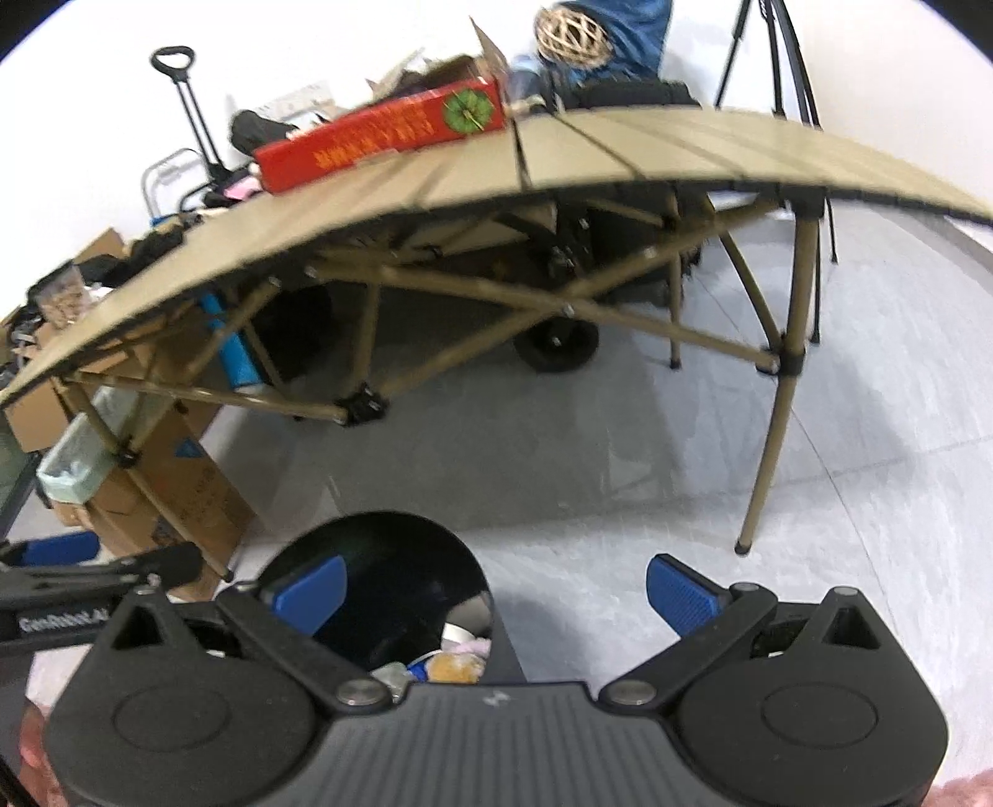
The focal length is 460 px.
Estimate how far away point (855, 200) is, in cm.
17.6
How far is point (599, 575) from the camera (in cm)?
59.2
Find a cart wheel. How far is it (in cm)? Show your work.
Location: (557, 346)
Opposite edges: (523, 359), (598, 331)
Size in the image = sqrt((598 - 523)^2 + (359 - 331)^2) = 80 px
Actual size ≈ 15.9 cm
Depth = focal length * actual size / size in the image = 460 * 15.9 / 80 = 91.4 cm
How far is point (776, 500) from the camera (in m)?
0.600
